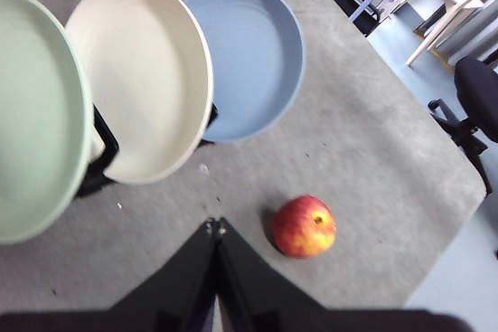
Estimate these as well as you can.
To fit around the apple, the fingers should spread 0.078 metres.
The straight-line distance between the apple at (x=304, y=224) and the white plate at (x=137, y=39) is 0.280 metres.
